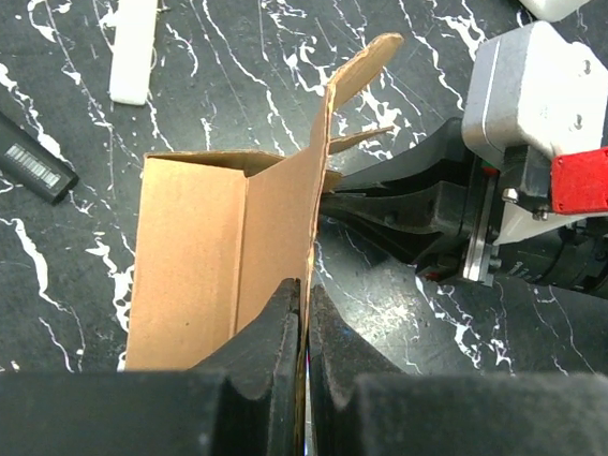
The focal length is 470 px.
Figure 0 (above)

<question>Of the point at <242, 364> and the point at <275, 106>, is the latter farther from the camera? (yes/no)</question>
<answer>yes</answer>
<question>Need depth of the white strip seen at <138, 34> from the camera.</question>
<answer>0.305 meters</answer>
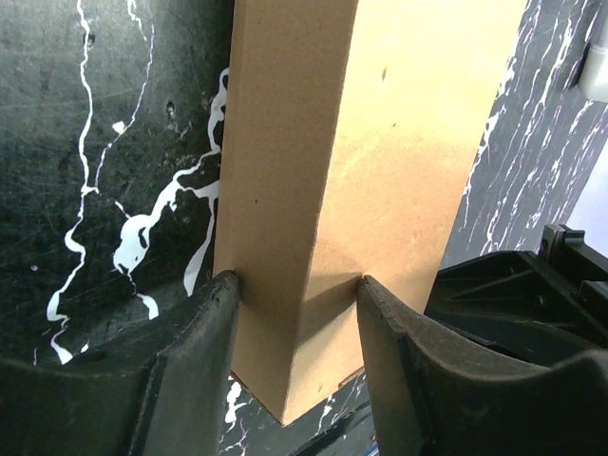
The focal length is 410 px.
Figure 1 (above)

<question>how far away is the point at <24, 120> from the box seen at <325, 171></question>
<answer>0.074 meters</answer>
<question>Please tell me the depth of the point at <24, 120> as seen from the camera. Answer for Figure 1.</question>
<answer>0.098 meters</answer>
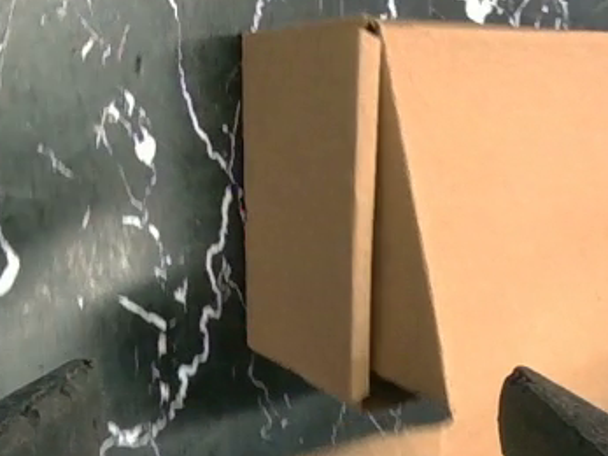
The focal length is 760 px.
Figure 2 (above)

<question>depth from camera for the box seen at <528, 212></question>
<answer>0.200 meters</answer>
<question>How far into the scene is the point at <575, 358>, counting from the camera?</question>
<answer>0.208 meters</answer>
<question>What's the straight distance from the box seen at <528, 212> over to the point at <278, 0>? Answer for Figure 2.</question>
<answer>0.090 meters</answer>
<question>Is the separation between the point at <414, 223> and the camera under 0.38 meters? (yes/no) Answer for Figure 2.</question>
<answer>yes</answer>
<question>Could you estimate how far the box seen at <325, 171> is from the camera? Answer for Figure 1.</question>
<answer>0.106 meters</answer>
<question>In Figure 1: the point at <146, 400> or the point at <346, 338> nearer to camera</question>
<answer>the point at <146, 400></answer>
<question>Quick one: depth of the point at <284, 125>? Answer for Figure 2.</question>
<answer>0.201 meters</answer>
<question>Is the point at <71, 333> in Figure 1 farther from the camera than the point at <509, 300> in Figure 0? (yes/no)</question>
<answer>no</answer>
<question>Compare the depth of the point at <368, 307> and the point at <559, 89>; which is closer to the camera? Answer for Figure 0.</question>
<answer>the point at <559, 89></answer>
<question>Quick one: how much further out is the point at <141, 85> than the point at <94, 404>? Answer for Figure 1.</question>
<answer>0.066 meters</answer>
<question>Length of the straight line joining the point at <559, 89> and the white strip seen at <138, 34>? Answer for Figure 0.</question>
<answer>0.261 meters</answer>
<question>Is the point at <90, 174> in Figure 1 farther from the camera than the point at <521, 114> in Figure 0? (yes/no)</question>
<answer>no</answer>
